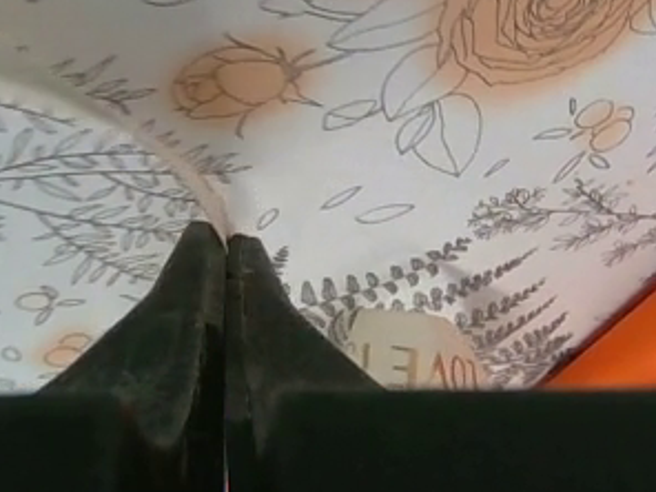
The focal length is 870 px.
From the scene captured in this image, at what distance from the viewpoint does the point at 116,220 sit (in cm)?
15.8

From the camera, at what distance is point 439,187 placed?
18.4 cm

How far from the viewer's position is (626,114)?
7.25 inches

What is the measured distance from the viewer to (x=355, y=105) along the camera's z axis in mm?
154

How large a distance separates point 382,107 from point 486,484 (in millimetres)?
128

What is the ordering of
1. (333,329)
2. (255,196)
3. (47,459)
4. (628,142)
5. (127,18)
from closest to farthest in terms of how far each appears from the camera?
(47,459) < (127,18) < (255,196) < (628,142) < (333,329)

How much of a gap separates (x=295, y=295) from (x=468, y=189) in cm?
4.6

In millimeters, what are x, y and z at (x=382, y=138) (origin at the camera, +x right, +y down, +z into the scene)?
(10, -20, 164)

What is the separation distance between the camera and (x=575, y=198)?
0.672ft

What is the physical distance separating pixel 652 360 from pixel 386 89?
145 mm

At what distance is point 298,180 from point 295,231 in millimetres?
17

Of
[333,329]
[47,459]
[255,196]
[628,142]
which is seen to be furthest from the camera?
[333,329]

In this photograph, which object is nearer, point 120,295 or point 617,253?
point 120,295

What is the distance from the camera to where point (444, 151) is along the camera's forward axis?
174 millimetres

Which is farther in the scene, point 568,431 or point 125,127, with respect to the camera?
point 125,127

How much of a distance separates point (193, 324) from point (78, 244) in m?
0.070

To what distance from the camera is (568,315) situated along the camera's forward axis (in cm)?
25.8

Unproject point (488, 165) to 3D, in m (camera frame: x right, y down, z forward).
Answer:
(0.032, -0.017, 0.182)

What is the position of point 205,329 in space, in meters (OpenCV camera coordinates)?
(-0.014, 0.009, 0.098)

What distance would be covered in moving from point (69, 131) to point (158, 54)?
0.021 metres

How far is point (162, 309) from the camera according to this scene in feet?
0.341

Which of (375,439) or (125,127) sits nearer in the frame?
(375,439)

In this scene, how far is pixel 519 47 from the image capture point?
0.511 feet
